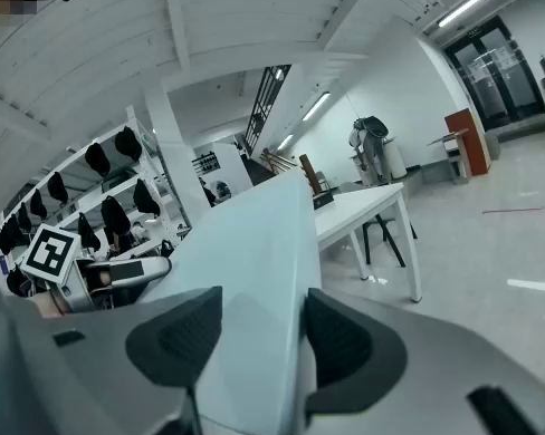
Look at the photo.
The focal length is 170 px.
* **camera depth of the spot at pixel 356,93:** 2.94 m
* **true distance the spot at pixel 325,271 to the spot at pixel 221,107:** 6.67 m
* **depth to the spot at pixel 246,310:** 0.10 m
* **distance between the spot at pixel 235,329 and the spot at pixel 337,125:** 4.78 m
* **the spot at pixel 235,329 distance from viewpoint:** 0.09 m
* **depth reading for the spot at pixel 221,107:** 5.59 m
